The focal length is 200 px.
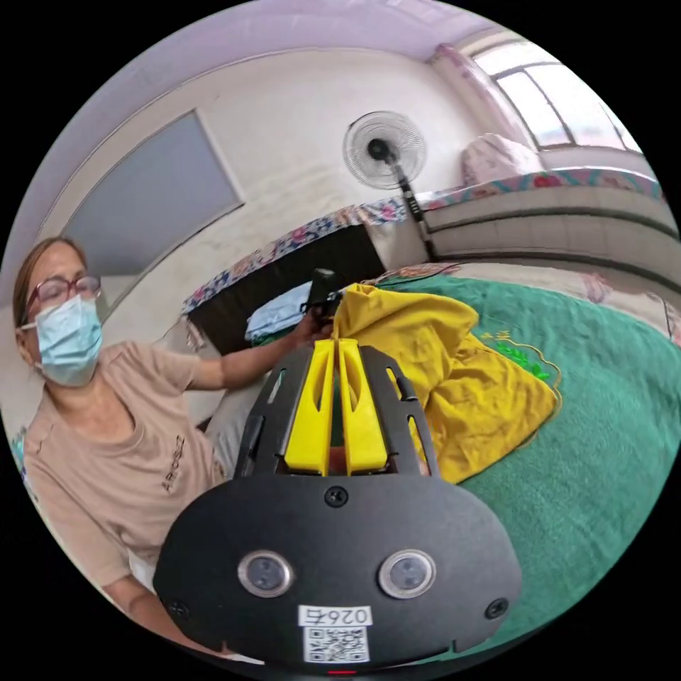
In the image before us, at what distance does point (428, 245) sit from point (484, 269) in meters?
0.80

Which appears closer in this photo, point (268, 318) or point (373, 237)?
point (268, 318)

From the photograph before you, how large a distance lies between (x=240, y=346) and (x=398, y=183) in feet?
6.54

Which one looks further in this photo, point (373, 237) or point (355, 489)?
point (373, 237)

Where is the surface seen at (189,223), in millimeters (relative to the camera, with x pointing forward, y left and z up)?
(1449, 1545, 1222)

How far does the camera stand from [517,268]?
736 millimetres

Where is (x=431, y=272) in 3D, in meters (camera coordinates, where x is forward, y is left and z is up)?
(1.160, -0.565, 0.467)

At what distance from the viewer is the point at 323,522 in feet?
0.13

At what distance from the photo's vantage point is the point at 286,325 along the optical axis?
1.08m

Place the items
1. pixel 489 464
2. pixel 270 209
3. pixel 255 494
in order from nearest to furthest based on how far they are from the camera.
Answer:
pixel 255 494 < pixel 489 464 < pixel 270 209

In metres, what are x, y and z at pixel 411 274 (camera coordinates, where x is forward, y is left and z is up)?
(1.264, -0.465, 0.482)

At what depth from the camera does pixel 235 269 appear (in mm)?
1596

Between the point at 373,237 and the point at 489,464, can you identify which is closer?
the point at 489,464

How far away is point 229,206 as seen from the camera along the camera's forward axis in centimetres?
149.2

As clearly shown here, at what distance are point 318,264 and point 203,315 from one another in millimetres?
1227

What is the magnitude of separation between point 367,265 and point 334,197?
0.78 metres

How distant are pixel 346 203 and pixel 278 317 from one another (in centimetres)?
140.2

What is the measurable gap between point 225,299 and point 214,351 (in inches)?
22.72

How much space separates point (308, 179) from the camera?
155.6cm

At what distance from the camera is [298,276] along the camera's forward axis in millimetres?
1681

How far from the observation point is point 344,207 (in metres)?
1.69

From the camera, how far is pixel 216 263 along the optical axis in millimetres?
1641

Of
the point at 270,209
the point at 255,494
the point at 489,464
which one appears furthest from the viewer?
the point at 270,209
